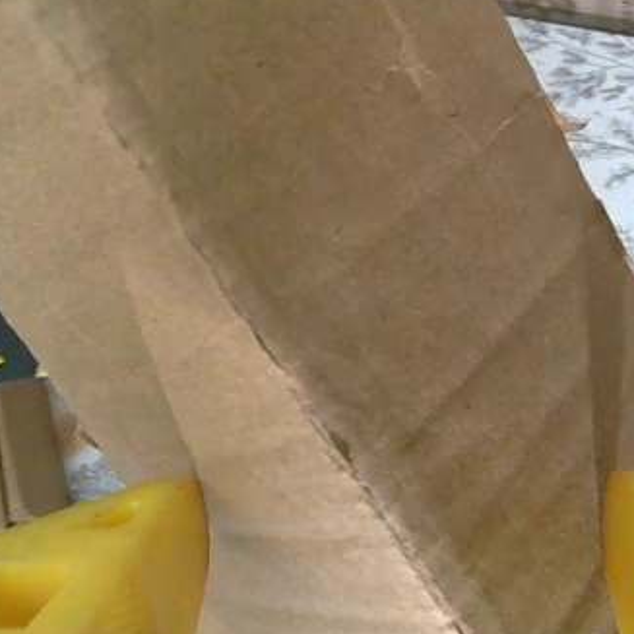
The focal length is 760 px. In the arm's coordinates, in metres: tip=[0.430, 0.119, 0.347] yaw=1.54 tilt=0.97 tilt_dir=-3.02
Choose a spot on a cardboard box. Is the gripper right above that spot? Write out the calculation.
Cardboard box: at (332, 243)
Going straight down, the gripper lands at: (405, 510)
Offset right in the image ≈ 0.000 m
Offset up in the image ≈ 0.020 m
Image right, in the arm's axes = (cos(yaw), sin(yaw)) = (cos(1.54), sin(1.54)) = (0.031, 1.000)
Image up, in the arm's axes = (-sin(yaw), cos(yaw)) = (-1.000, 0.031)
Move = offset right · image right + offset up · image up = 0.000 · (0.031, 1.000) + 0.020 · (-1.000, 0.031) = (-0.020, 0.001) m
Target = tip + move = (0.430, 0.119) + (-0.020, 0.001) = (0.410, 0.120) m
Length of the move = √((-0.020)² + 0.001²) = 0.02002 m
Lined up (within 0.02 m)? 0.02002 ≥ 0.02, so no
